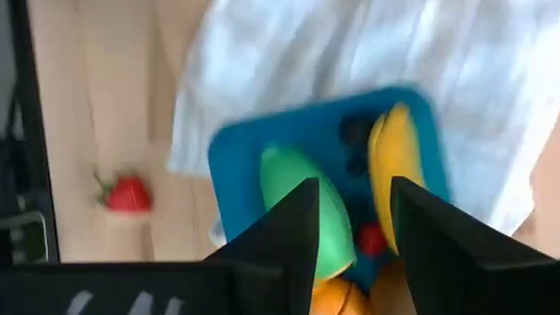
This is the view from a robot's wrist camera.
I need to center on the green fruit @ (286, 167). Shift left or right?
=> left
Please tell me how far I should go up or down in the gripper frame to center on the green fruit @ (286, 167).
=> 40 mm down
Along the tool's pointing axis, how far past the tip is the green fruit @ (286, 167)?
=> about 99 mm
